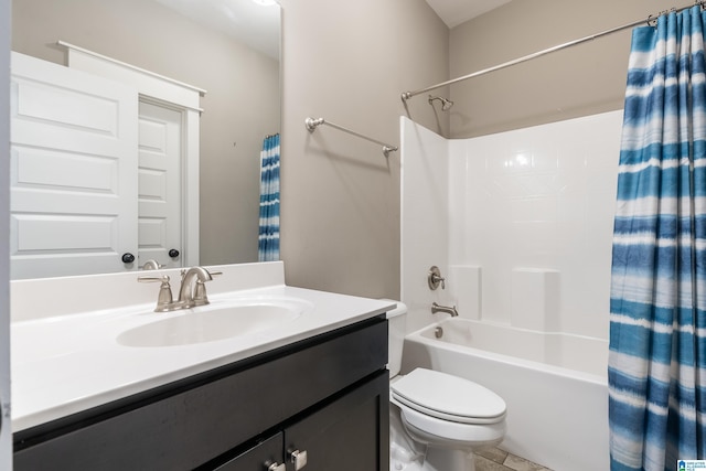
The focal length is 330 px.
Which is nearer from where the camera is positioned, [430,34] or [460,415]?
[460,415]

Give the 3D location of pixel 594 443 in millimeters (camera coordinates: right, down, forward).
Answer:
(1007, 871, 1394)

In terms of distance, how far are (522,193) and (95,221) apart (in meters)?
2.25

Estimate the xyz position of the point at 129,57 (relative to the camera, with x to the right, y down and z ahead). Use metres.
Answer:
(-0.64, -0.51, 0.95)

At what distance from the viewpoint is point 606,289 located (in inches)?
75.3

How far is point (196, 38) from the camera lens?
1.12m

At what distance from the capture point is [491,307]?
2295 millimetres

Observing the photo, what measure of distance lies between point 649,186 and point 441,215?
1.22 metres

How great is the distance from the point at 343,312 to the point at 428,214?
146 centimetres

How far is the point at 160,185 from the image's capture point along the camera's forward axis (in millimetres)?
1026

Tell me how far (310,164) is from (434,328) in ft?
4.37

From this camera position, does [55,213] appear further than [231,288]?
No

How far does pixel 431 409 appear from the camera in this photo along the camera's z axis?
1201 millimetres

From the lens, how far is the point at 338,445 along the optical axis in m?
0.79

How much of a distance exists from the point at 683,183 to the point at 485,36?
172cm

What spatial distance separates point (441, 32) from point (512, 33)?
48 centimetres

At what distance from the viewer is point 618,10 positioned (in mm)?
1918

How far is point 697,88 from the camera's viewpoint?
123 centimetres

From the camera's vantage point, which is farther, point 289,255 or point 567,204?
point 567,204

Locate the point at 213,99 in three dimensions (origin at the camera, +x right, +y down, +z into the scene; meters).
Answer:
(-0.49, -0.47, 1.16)

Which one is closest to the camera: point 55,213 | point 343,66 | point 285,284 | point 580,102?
point 55,213

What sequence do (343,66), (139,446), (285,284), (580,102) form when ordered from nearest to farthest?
(139,446), (285,284), (343,66), (580,102)

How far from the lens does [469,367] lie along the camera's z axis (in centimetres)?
168
